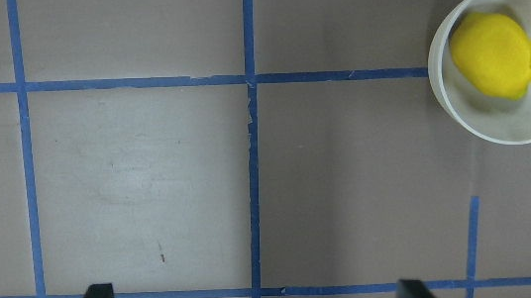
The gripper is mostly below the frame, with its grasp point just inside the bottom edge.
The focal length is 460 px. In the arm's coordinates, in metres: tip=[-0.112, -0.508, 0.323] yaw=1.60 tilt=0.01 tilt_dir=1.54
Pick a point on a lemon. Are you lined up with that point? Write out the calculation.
Lemon: pixel (489, 46)
Where the gripper would land: (227, 145)
Error right in the picture ≈ 0.243 m
Error up in the picture ≈ 0.095 m
Picture right, in the arm's axes = (cos(yaw), sin(yaw)) = (cos(1.60), sin(1.60)) = (-0.029, 1.000)
Picture up, in the arm's axes = (-sin(yaw), cos(yaw)) = (-1.000, -0.029)
Move = error right × picture right + error up × picture up = 0.243 × (-0.029, 1.000) + 0.095 × (-1.000, -0.029) = (-0.102, 0.240) m
New position = tip + move = (-0.112, -0.508) + (-0.102, 0.240) = (-0.214, -0.268) m
Length of the move = √((-0.102)² + 0.240²) = 0.261 m
Lined up (within 0.02 m)? 0.261 ≥ 0.02, so no
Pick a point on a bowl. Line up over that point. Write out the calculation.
Bowl: pixel (501, 120)
Where the gripper would land: (227, 145)
Error right in the picture ≈ 0.284 m
Error up in the picture ≈ 0.021 m
Picture right, in the arm's axes = (cos(yaw), sin(yaw)) = (cos(1.60), sin(1.60)) = (-0.029, 1.000)
Picture up, in the arm's axes = (-sin(yaw), cos(yaw)) = (-1.000, -0.029)
Move = error right × picture right + error up × picture up = 0.284 × (-0.029, 1.000) + 0.021 × (-1.000, -0.029) = (-0.029, 0.283) m
New position = tip + move = (-0.112, -0.508) + (-0.029, 0.283) = (-0.141, -0.225) m
Length of the move = √((-0.029)² + 0.283²) = 0.284 m
Lined up before the move (within 0.02 m)? 0.284 ≥ 0.02, so no
